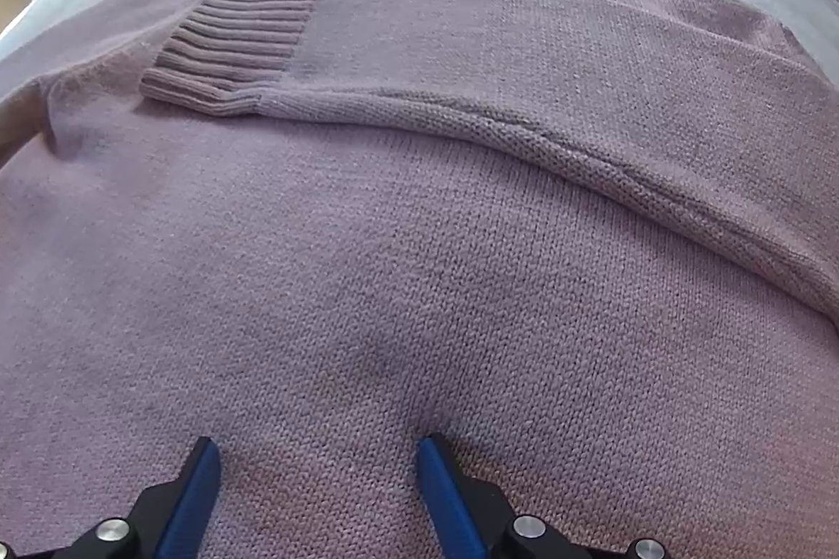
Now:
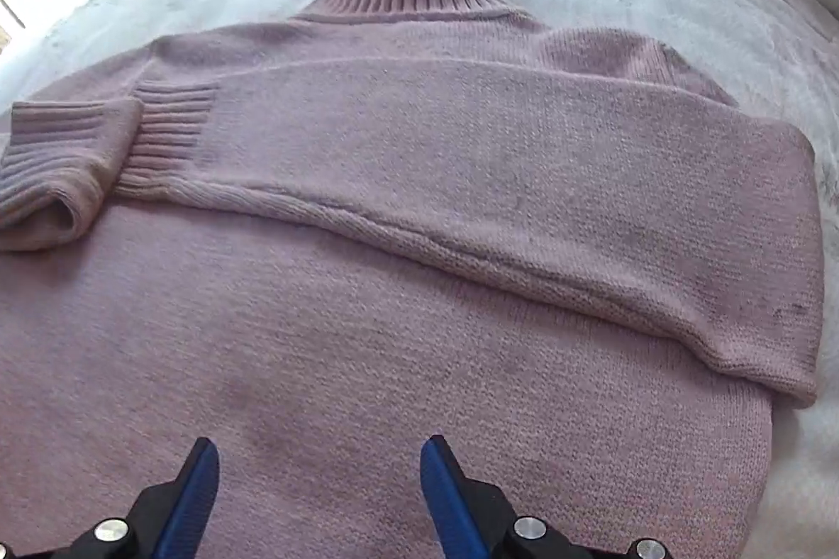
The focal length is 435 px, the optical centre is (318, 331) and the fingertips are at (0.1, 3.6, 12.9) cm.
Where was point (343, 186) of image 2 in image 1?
[510, 101]
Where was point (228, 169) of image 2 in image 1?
[342, 79]
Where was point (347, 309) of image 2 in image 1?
[533, 248]
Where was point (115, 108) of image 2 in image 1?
[181, 17]
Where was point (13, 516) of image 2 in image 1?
[30, 514]
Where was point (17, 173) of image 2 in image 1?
[56, 85]
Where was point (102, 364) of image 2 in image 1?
[171, 311]
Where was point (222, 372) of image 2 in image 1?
[360, 326]
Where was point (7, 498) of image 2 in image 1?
[21, 490]
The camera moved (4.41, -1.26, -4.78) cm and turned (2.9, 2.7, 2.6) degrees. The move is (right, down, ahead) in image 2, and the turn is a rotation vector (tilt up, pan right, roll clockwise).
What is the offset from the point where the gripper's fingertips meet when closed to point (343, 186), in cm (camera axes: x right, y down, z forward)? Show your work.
Same point in image 1: (510, 101)
Lens distortion: too large to triangulate
Depth by eye ≈ 18.1 cm
Right of the camera ≈ 1.1 cm
Down from the camera ≈ -6.2 cm
Offset = (right, down, depth) − fingertips = (1.1, -6.2, 18.1) − (0.1, 3.6, 12.9) = (1.0, -9.8, 5.2) cm
Would closing now pinch that exact spot? no
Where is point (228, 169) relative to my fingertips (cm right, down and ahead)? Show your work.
Same point in image 1: (342, 79)
Lens distortion: too large to triangulate
Depth by eye ≈ 20.8 cm
Right of the camera ≈ -4.6 cm
Down from the camera ≈ -8.3 cm
Offset = (right, down, depth) − fingertips = (-4.6, -8.3, 20.8) − (0.1, 3.6, 12.9) = (-4.7, -11.9, 7.9) cm
Would closing now pinch that exact spot? no
